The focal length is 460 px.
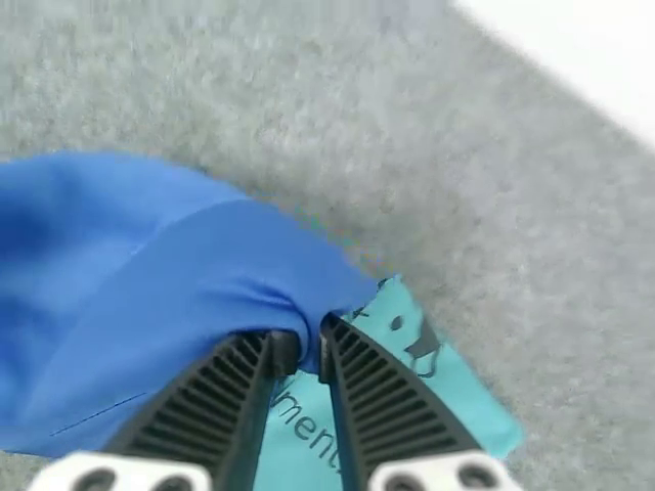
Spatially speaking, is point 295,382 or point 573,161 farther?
point 573,161

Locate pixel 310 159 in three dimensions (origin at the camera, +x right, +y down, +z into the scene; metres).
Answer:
(-0.018, -0.057, 0.301)

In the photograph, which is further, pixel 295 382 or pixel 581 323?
pixel 581 323

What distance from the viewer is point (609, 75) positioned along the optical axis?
40.0 cm

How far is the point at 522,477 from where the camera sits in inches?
12.94

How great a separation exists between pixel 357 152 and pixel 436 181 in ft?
0.210

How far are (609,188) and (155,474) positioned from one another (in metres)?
0.430

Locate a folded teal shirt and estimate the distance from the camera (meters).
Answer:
(462, 398), 0.297 meters

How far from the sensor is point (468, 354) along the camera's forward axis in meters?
0.326

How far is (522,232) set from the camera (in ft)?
1.176

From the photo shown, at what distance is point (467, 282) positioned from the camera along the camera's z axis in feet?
1.094

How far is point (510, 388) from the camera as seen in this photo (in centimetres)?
33.5

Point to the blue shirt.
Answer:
(144,277)

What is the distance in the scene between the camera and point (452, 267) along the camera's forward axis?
33.1 cm

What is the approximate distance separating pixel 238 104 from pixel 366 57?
0.101 metres

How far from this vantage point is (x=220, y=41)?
0.944 feet

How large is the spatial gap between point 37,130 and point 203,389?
21.8 centimetres

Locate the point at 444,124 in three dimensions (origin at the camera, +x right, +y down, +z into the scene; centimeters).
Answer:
(7.9, -9.1, 34.4)

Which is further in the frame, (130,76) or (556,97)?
(556,97)
